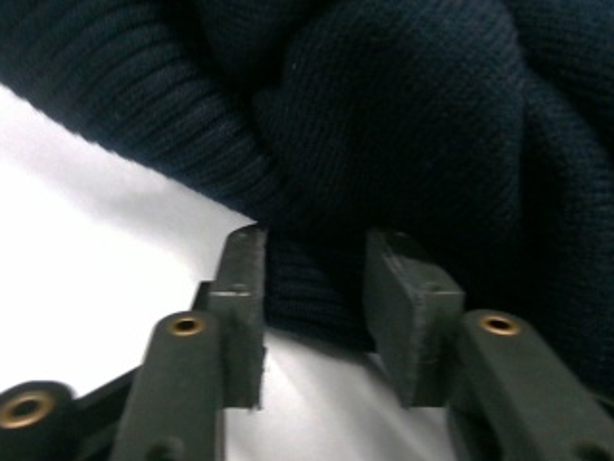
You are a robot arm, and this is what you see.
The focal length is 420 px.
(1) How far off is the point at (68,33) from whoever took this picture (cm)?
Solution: ~9.0 cm
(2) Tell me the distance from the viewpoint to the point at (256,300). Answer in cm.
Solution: ~7.2 cm
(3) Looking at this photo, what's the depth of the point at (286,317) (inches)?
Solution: ~4.1 in
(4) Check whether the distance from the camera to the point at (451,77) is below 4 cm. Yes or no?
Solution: no
